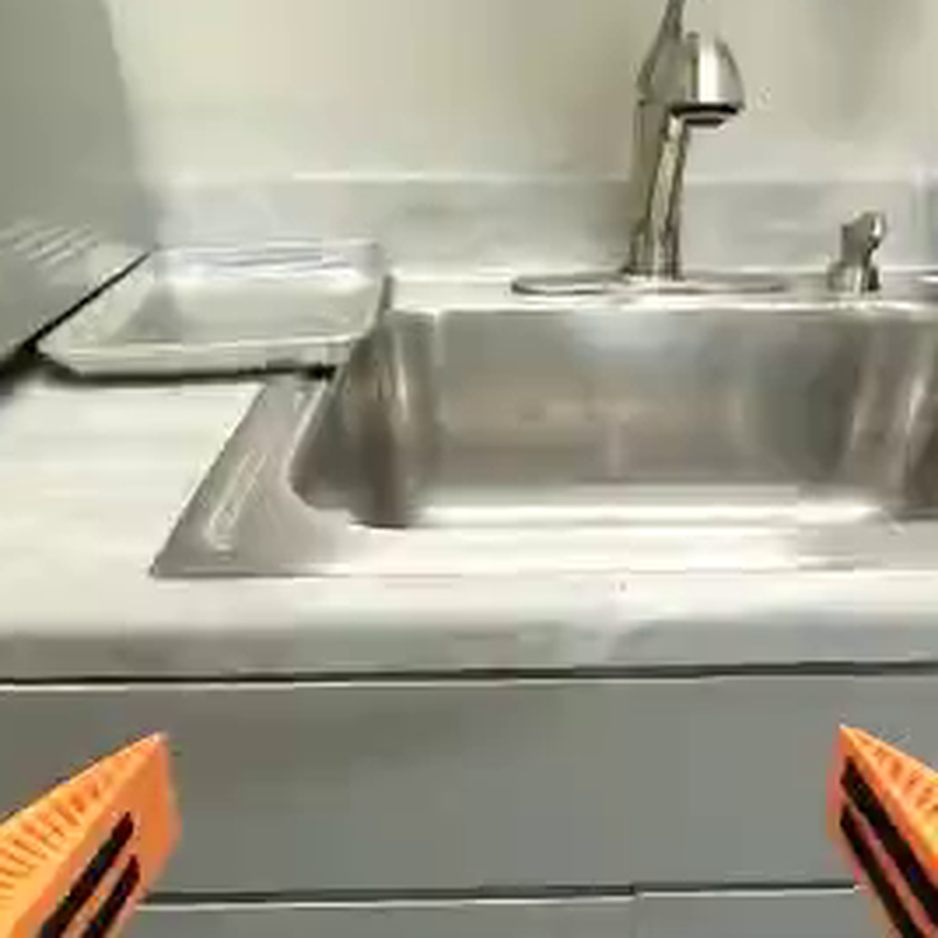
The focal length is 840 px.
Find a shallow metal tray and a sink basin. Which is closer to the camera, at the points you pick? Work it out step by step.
Shallow metal tray: pixel (194, 306), depth: about 71.7 cm
Sink basin: pixel (799, 428), depth: about 79.6 cm
Compare the depths: 71.7 < 79.6
Answer: shallow metal tray
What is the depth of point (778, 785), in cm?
42.5
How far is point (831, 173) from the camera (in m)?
0.828
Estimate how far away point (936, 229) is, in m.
0.849
